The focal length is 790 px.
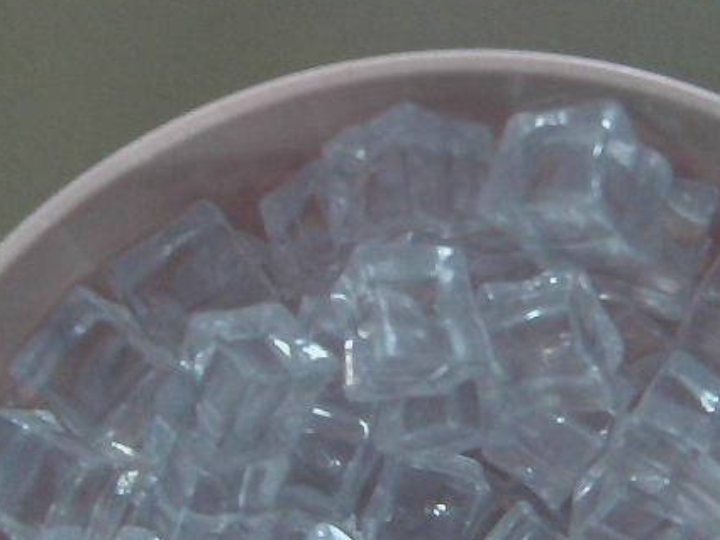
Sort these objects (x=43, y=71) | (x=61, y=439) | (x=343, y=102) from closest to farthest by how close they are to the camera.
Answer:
(x=343, y=102), (x=61, y=439), (x=43, y=71)

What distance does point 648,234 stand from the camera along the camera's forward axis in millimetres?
136

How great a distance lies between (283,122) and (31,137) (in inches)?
4.73

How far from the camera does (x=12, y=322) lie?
0.427ft

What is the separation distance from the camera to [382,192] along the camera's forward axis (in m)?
0.138

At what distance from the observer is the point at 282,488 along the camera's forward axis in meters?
0.157

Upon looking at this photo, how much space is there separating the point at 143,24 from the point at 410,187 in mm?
117

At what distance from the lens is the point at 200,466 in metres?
0.149

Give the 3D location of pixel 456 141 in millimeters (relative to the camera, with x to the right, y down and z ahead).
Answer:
(16, -22, 133)

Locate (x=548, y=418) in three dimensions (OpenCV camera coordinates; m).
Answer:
(0.037, 0.029, 0.157)

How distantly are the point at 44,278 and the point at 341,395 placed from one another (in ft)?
0.190

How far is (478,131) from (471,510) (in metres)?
0.083

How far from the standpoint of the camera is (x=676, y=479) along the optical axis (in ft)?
0.508

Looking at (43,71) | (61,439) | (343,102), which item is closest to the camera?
(343,102)

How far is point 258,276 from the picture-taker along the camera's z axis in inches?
5.89

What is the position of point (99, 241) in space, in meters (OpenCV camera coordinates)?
(-0.044, -0.005, 0.132)

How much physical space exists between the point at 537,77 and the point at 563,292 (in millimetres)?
45

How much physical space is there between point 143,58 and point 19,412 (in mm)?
111

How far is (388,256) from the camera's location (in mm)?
142

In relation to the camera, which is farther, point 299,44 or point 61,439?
point 299,44

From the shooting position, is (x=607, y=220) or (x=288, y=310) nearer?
(x=607, y=220)

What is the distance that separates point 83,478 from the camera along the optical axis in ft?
0.484

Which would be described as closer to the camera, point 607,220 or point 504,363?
point 607,220
